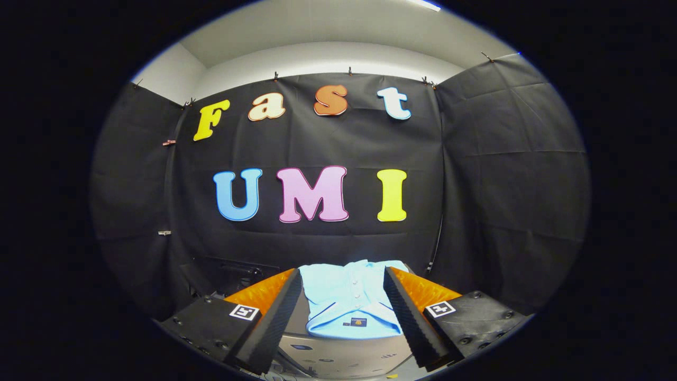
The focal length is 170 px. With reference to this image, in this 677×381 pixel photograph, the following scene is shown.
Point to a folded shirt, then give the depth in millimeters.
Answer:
(346, 301), 298 millimeters

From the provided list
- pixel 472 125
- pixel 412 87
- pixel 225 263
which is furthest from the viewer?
pixel 412 87

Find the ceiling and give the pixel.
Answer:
[328, 32]

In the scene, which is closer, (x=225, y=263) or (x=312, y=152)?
(x=225, y=263)

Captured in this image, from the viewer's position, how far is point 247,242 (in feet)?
2.672

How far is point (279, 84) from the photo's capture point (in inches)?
34.51

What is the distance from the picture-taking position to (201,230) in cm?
78.7

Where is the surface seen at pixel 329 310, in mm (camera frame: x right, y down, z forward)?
(-25, 250, 267)

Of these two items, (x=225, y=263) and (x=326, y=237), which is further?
(x=326, y=237)

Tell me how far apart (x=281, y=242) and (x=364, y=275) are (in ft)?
1.856

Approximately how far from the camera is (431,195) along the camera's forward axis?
900 mm

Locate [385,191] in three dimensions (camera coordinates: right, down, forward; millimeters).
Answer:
(222, -34, 879)

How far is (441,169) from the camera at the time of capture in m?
0.921

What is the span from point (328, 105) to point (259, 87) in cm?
54.6

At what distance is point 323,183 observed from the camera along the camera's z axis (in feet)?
2.834

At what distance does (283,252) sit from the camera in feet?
2.720

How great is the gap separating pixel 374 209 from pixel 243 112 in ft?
3.454

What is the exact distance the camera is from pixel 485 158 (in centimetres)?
64.8

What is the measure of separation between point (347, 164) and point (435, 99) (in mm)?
916
